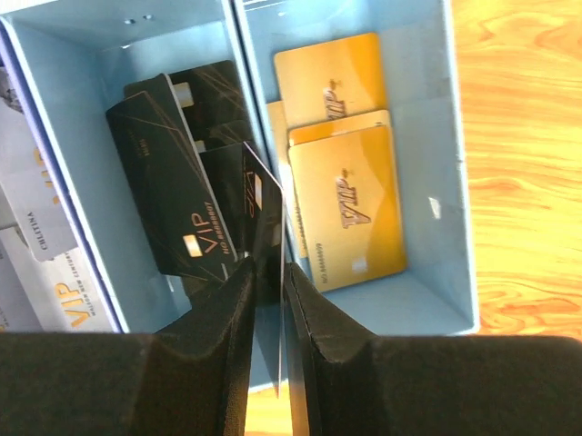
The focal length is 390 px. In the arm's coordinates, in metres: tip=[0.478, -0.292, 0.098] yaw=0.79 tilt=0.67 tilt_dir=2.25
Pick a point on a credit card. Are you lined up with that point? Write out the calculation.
Credit card: at (343, 167)
Spot straight below the gripper: (269, 271)
Error right in the picture ≈ 0.043 m
Error up in the picture ≈ 0.035 m
Picture right, in the arm's axes = (cos(yaw), sin(yaw)) = (cos(0.79), sin(0.79)) = (0.704, 0.710)
Picture up, in the arm's axes = (-sin(yaw), cos(yaw)) = (-0.710, 0.704)
Move = error right × picture right + error up × picture up = 0.043 × (0.704, 0.710) + 0.035 × (-0.710, 0.704) = (0.005, 0.055) m
Goal = tip + move = (0.478, -0.292) + (0.005, 0.055) = (0.483, -0.237) m
Distance to move = √(0.005² + 0.055²) = 0.055 m
Lined up (within 0.02 m)? 0.055 ≥ 0.02, so no
